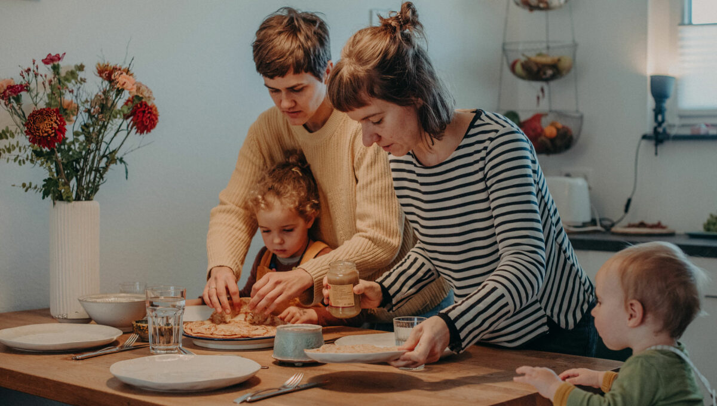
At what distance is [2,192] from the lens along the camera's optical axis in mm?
1901

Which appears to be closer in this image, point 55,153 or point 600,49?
point 55,153

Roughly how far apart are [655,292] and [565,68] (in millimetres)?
2364

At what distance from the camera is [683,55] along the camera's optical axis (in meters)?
3.21

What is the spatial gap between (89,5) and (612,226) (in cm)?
237

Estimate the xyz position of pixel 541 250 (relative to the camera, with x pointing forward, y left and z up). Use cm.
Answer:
(132, -33, -9)

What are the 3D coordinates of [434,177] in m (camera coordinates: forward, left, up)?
(1.46, -0.15, 0.05)

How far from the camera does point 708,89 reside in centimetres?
318

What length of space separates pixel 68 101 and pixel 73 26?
11.3 inches

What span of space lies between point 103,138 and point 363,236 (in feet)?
2.59

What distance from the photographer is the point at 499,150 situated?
1377 millimetres

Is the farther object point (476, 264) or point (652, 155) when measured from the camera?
point (652, 155)

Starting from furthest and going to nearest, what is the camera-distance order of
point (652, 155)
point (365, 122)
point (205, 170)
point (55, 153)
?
point (652, 155)
point (205, 170)
point (55, 153)
point (365, 122)

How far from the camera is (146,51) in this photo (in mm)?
2178

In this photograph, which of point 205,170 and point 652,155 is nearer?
point 205,170

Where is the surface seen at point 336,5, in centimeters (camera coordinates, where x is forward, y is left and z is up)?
(275, 8, 74)

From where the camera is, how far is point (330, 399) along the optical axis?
3.70ft

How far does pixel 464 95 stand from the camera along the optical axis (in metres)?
3.42

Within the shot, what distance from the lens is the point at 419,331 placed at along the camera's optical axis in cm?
125

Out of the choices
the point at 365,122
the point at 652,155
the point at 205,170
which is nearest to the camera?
the point at 365,122

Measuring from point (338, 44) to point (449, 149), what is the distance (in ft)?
4.63

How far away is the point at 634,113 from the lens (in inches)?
129

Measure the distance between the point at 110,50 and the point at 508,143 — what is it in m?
1.27
